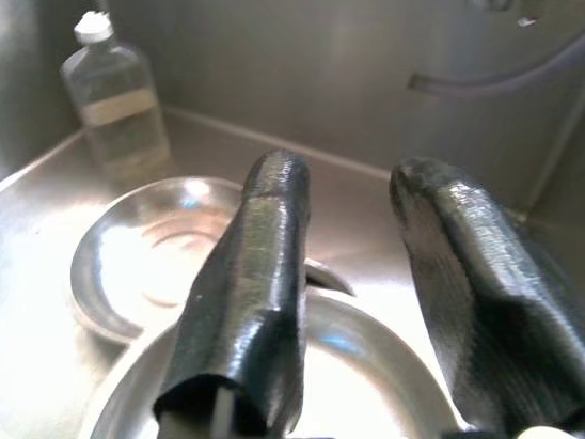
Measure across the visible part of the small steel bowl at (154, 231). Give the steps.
True size ≈ 16.4 cm
Opposite edges: (97, 334), (186, 177)
Apparent size = sqrt((186 - 97)^2 + (334 - 177)^2) = 180 px
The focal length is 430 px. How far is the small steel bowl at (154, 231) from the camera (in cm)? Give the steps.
Depth = focal length * true size / apparent size = 430 * 16.4 / 180 = 39.2 cm
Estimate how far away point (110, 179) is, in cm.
47.5
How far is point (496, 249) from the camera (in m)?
0.061
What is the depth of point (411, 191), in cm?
8.3
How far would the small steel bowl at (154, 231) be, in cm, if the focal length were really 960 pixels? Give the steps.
Depth = focal length * true size / apparent size = 960 * 16.4 / 180 = 87.5 cm
